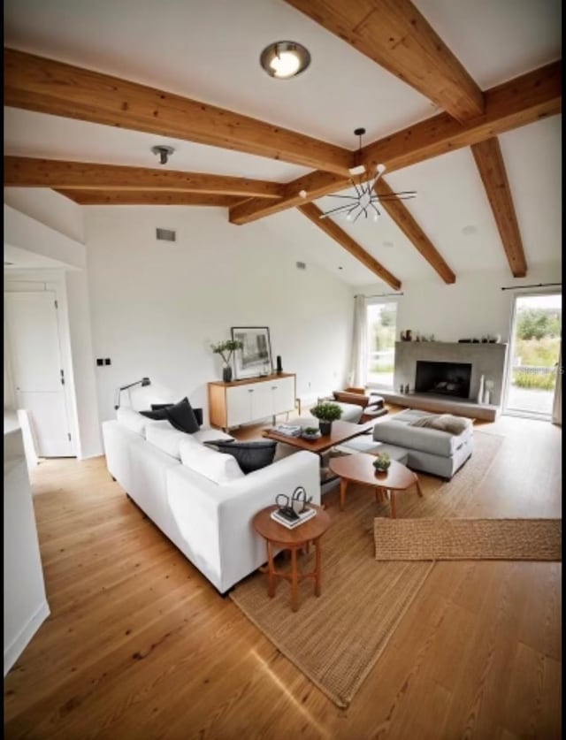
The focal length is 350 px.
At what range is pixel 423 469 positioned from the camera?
151 inches

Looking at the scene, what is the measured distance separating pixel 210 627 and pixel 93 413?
3232 millimetres

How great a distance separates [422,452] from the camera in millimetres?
3805

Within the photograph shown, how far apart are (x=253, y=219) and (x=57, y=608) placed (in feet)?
16.5

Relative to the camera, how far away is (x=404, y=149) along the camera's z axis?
3.29m

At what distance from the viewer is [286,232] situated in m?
6.16

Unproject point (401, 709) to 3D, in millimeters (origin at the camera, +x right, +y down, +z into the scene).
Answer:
(552, 1576, 1610)

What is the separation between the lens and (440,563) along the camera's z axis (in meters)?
2.50

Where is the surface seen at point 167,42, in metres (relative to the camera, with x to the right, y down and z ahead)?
(-0.60, -1.69, 1.79)

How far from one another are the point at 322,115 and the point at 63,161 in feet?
7.43

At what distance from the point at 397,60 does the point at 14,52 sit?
202cm

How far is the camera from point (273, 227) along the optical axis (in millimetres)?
6090

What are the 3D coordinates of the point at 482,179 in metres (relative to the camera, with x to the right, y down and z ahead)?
(2.24, -2.13, 3.89)

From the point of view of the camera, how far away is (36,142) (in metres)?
2.59

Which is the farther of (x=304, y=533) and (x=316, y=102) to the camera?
(x=316, y=102)

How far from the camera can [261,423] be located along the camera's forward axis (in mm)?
5930

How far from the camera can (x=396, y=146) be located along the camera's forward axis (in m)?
3.34

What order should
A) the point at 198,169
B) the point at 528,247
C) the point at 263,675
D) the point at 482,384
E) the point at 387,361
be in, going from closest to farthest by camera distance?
the point at 263,675
the point at 198,169
the point at 528,247
the point at 482,384
the point at 387,361

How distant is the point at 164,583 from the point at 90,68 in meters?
3.17

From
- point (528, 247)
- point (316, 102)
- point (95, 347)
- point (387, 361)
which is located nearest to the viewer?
point (316, 102)

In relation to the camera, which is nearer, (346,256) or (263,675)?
(263,675)

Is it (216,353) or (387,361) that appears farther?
(387,361)

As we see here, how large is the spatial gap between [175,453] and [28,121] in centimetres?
249
